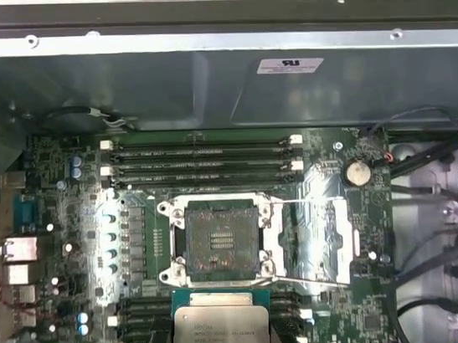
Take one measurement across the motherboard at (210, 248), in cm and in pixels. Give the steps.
Physical span ~ 28.4 cm
Edges: (39, 250), (393, 247)
Span in pixels = sqrt((393 - 39)**2 + (250 - 247)**2) = 354 px
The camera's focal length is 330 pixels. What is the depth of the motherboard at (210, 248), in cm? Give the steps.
Depth = focal length * physical span / span in pixels = 330 * 28.4 / 354 = 26.5 cm
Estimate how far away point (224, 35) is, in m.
0.125
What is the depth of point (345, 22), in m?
0.126
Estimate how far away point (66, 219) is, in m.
0.271
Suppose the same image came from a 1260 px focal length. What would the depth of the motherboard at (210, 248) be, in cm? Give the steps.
Depth = focal length * physical span / span in pixels = 1260 * 28.4 / 354 = 101.1 cm
